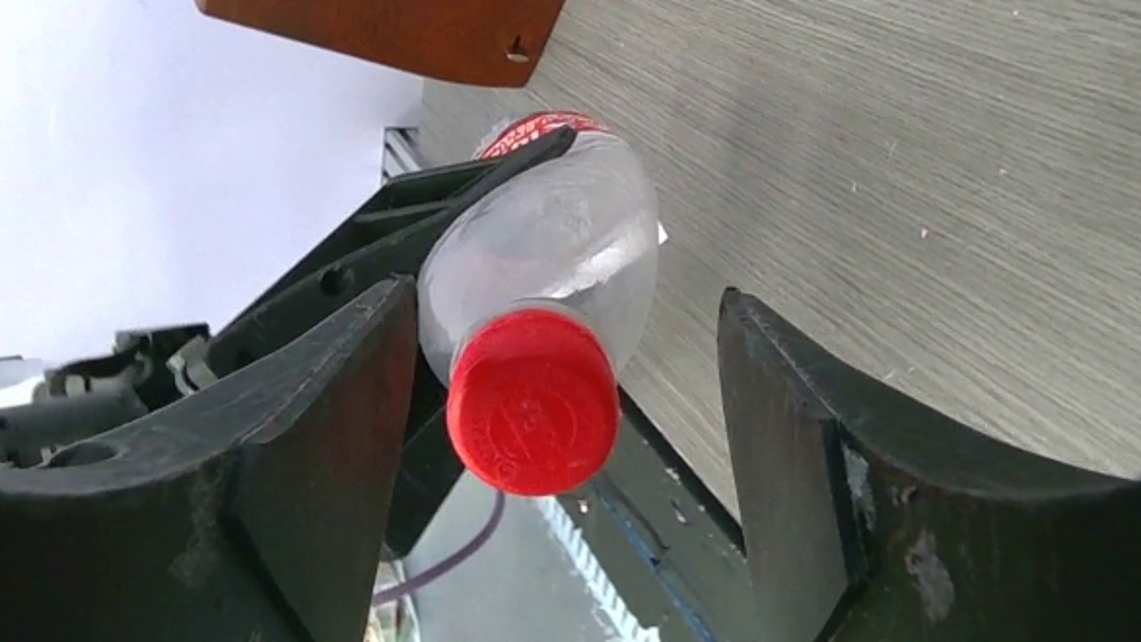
(1) For the bottle to reach the red cap at pixel (531,415), which vertical direction in the image does it need to move?
A. down
B. up
Solution: A. down
(2) In terms of width, is the red cap at pixel (531,415) smaller than 46 millimeters?
A. No
B. Yes
Solution: B. Yes
